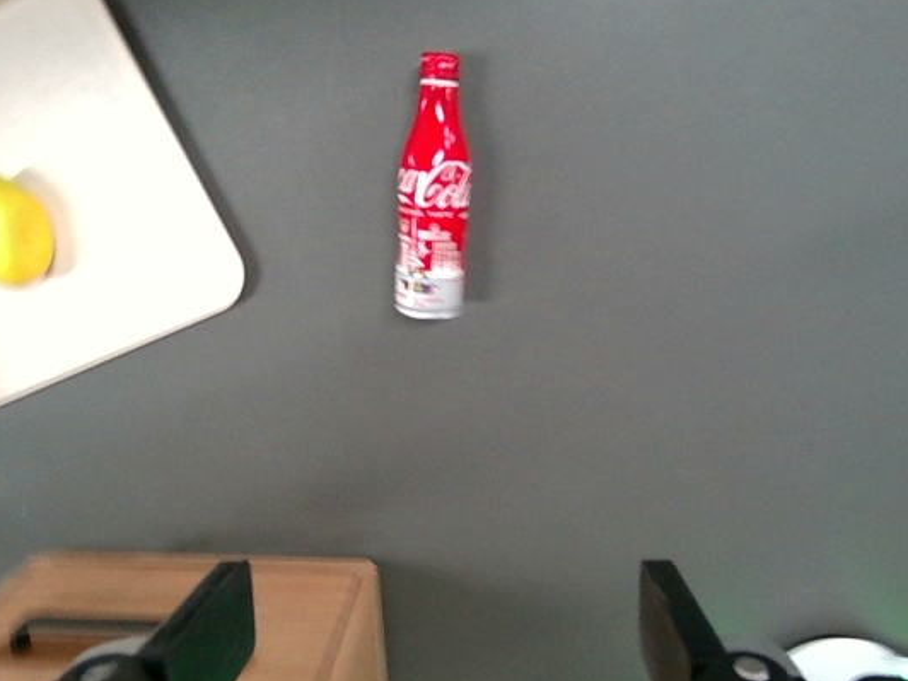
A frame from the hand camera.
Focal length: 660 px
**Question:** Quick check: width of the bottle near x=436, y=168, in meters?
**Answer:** 0.051m

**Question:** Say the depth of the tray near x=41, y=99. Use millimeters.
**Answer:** 481mm or so.

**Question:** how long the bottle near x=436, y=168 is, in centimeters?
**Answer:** I'd say 18.5cm.

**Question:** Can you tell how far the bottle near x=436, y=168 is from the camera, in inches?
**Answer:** It's 18.0in away.

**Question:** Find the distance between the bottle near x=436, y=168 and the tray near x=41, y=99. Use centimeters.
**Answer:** Roughly 30.0cm in a straight line.

